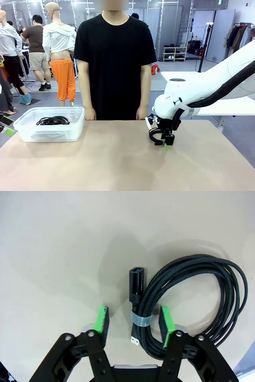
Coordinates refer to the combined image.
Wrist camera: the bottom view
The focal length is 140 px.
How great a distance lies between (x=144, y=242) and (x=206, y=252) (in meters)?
0.064

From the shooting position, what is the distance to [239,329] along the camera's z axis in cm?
17.5

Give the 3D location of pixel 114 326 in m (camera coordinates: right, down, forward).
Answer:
(-0.017, 0.044, 0.167)

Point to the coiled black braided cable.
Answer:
(191, 299)

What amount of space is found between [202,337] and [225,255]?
0.305 feet

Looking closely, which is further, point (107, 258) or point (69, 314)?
point (69, 314)

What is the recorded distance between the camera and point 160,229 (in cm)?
12.0

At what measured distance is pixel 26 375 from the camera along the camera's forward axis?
0.820 ft

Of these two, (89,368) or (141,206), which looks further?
(89,368)

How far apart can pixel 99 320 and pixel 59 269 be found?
6.7 cm

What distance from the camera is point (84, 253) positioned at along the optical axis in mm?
129

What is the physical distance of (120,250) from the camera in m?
0.128

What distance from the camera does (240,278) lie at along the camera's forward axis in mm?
138

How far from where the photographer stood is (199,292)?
14.7 centimetres

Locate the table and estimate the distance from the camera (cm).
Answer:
[60,243], 12.4 cm

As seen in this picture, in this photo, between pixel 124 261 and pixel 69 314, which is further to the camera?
pixel 69 314

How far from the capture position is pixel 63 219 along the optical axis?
0.375 feet

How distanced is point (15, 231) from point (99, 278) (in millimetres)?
114

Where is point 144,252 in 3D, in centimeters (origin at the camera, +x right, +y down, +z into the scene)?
(1.5, -3.5, 12.9)
